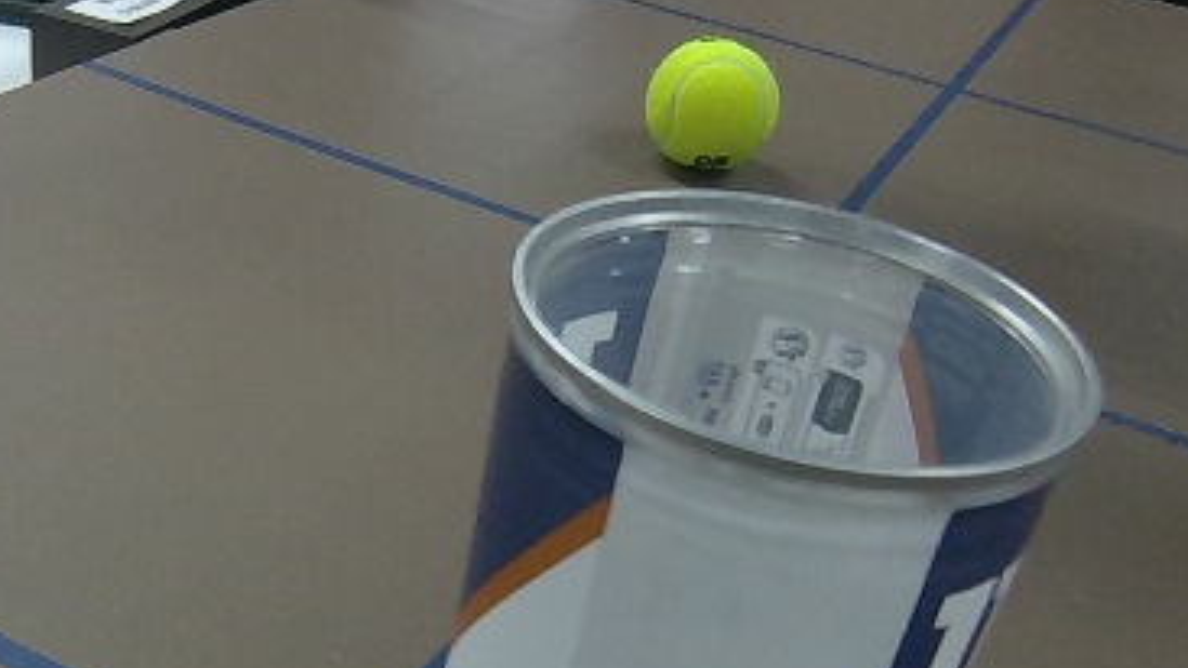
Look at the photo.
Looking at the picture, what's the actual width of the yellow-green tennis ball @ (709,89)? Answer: ~3in.
